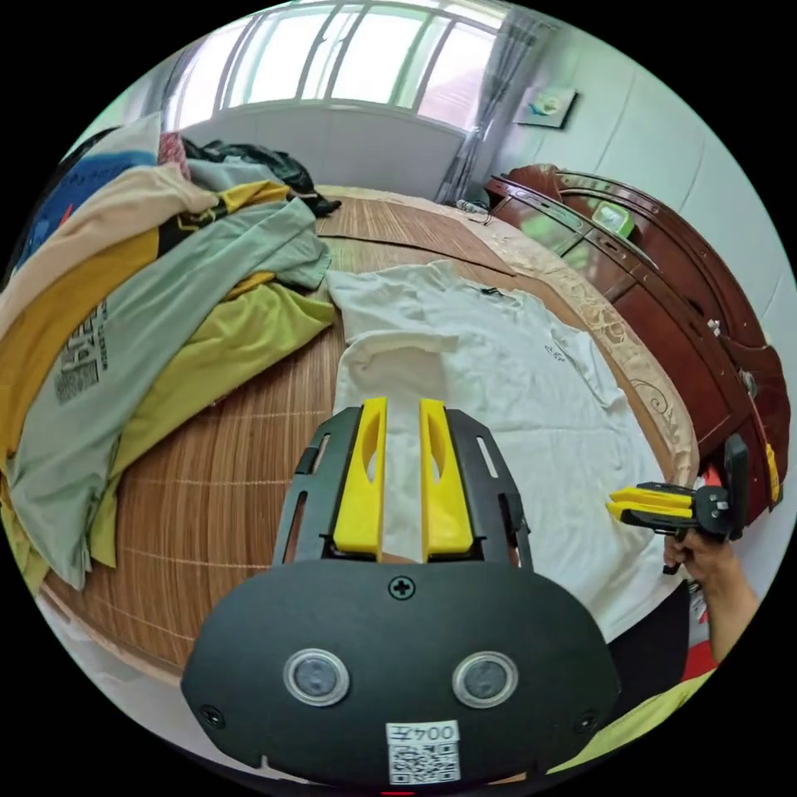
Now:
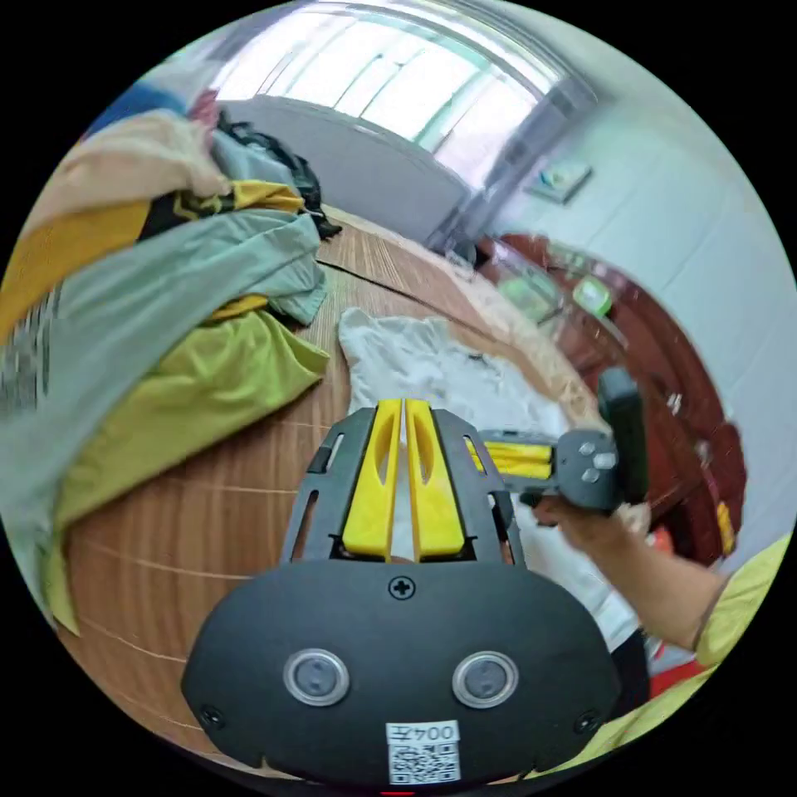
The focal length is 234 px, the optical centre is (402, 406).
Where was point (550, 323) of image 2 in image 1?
[575, 253]
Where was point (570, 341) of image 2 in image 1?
[598, 269]
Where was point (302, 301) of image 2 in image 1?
[308, 270]
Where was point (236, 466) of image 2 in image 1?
[260, 398]
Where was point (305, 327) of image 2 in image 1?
[313, 291]
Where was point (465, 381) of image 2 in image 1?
[478, 313]
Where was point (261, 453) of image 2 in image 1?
[280, 387]
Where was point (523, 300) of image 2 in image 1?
[547, 234]
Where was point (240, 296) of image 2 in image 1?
[249, 275]
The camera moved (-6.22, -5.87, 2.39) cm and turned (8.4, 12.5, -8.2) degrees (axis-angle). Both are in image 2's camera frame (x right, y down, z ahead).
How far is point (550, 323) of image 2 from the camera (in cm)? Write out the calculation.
Match in image 1: (575, 253)
Lens distortion: too large to triangulate
Estimated depth ~ 110.6 cm
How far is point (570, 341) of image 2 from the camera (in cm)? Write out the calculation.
Match in image 1: (598, 269)
Lens distortion: too large to triangulate
Estimated depth ~ 100.2 cm
